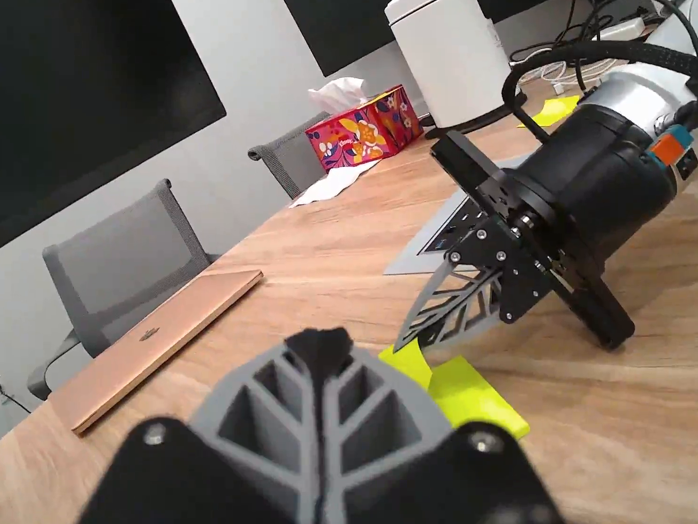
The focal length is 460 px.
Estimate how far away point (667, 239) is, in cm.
29.6
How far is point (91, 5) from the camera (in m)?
0.346
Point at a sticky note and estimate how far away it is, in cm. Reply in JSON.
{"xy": [464, 396], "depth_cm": 25.4}
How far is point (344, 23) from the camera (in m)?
1.337
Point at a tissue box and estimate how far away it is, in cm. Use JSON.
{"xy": [376, 129], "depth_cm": 94.9}
